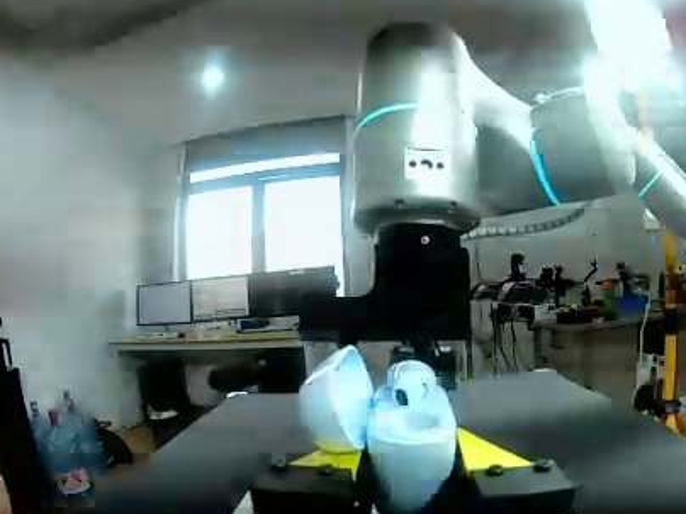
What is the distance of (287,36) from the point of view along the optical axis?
1.946 m

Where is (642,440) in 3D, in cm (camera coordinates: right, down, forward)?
(33.0, 20.2, 25.5)

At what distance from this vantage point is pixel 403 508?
84 millimetres

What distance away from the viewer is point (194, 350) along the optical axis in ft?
9.026

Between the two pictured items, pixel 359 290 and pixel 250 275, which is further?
pixel 359 290

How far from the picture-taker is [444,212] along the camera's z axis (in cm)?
22.3

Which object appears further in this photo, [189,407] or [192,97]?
[189,407]

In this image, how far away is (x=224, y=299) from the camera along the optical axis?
100.80 inches

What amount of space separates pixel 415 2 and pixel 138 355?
3212mm

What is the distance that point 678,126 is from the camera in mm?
2140

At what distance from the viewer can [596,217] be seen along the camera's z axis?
8.152 feet

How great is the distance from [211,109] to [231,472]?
289.8cm

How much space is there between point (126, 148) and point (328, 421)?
3.385m

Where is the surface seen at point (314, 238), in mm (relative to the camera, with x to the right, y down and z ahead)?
(-237, -158, 3008)

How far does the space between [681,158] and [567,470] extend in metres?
4.172

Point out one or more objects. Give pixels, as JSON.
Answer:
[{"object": "case", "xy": [408, 436]}]

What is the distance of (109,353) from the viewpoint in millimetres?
2303

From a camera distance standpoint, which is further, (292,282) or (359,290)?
(359,290)
